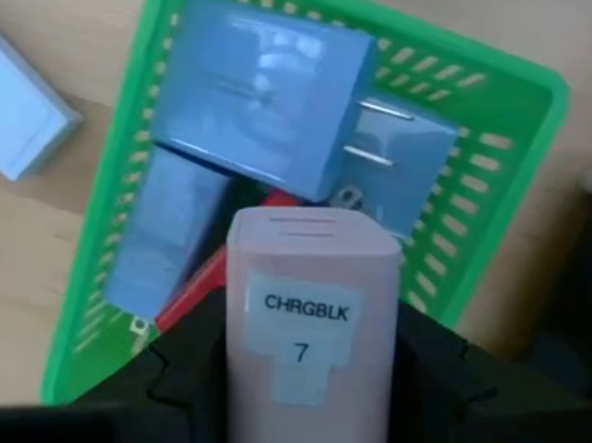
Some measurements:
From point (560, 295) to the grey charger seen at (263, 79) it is 0.133 m.
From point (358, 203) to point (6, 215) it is 0.147 m.
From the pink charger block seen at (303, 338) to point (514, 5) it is 0.163 m.
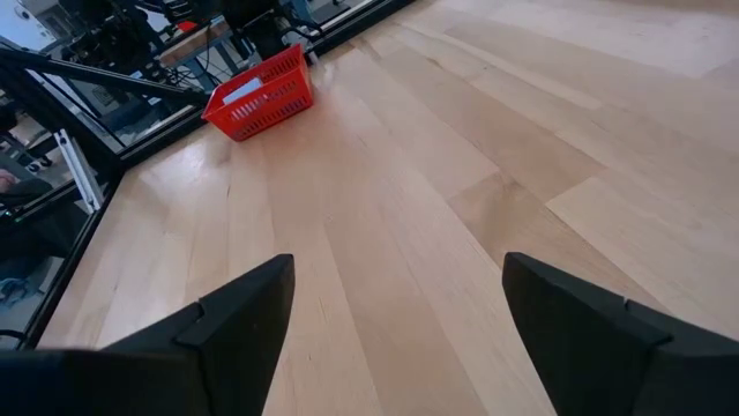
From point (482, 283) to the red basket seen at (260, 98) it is 0.390 m.
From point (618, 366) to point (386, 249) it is 0.208 m.
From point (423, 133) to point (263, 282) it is 0.291 m.
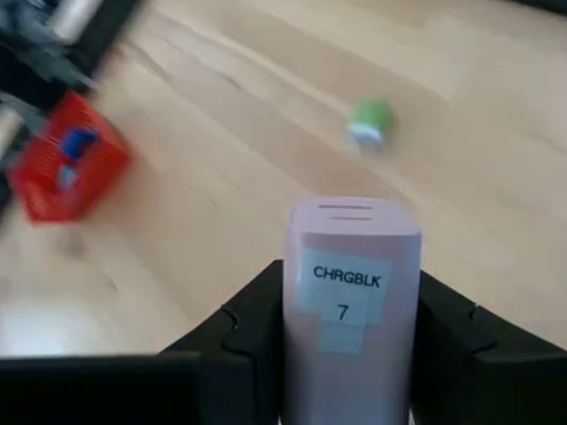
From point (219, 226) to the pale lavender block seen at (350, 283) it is 0.364 m.
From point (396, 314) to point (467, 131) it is 0.298 m.
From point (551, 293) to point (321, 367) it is 0.270 m.
